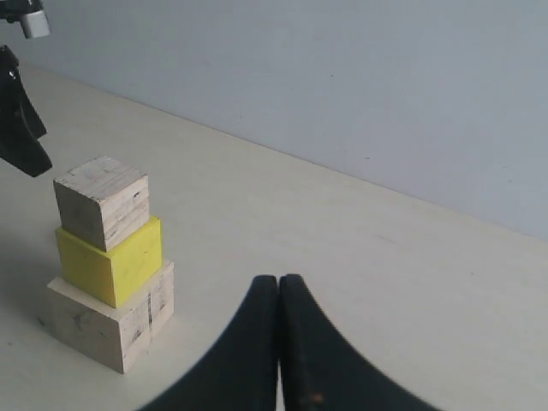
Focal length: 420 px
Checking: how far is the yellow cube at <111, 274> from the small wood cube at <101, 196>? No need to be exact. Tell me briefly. Looks like 0.07 m.
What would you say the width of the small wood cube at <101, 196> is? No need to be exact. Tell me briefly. I'd put it at 0.08 m.
